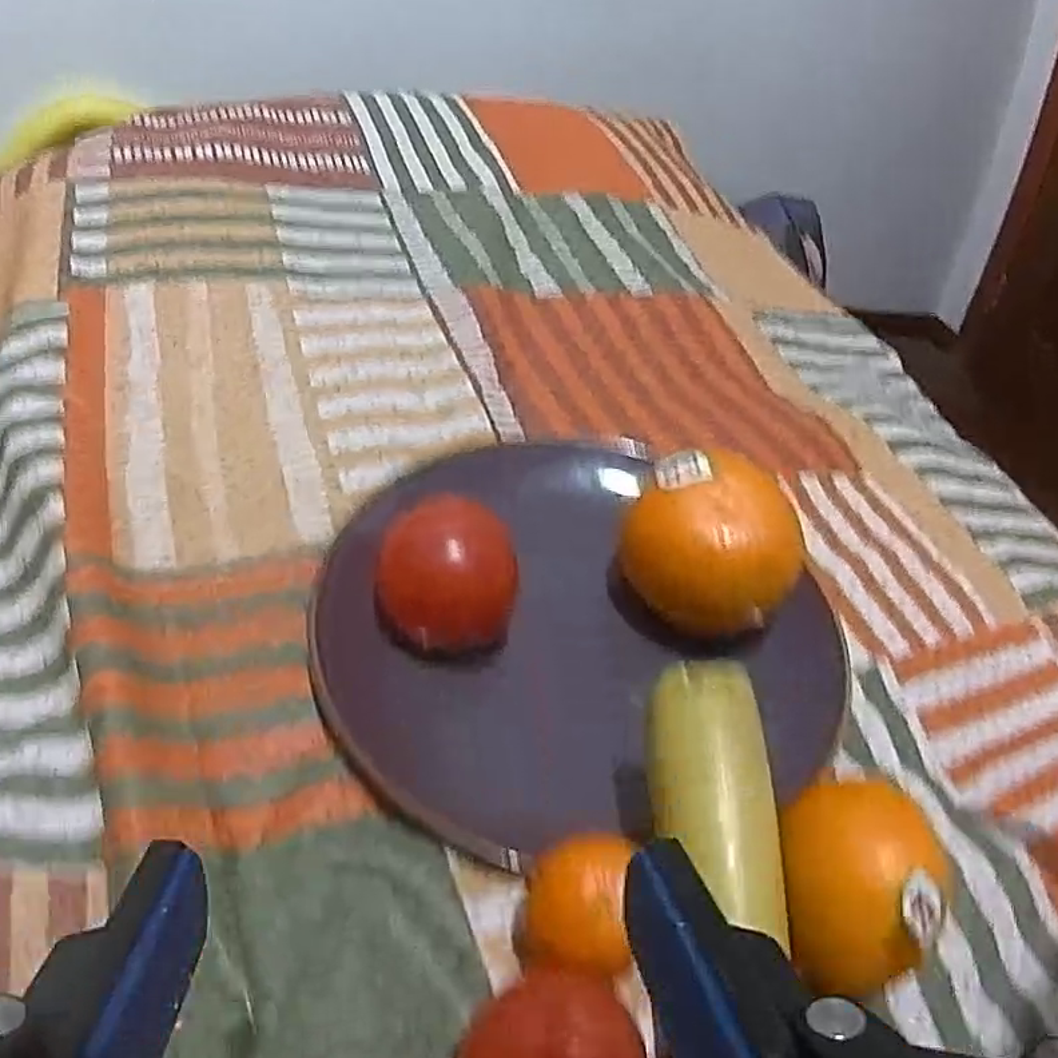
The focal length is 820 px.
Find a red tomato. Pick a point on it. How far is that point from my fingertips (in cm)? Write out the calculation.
Where the fingertips would meet: pixel (418, 860), depth ≈ 13.1 cm
Red tomato: pixel (448, 573), depth ≈ 26.0 cm
Ahead = object depth − fingertip depth = 26.0 − 13.1 = 12.9 cm
Right of the fingertips ≈ 0.9 cm
Down from the fingertips ≈ -5.8 cm
Straight-line distance = √(ahead² + right² + down²) = √(12.9² + 0.9² + (-5.8)²) = 14.2 cm
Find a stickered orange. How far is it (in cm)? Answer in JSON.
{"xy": [712, 547], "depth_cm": 26.3}
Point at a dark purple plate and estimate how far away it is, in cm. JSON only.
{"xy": [512, 747], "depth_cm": 26.2}
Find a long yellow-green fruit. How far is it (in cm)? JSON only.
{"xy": [719, 800], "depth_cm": 19.8}
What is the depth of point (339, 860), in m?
0.235
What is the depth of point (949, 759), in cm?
26.3
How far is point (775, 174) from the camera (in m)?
1.397
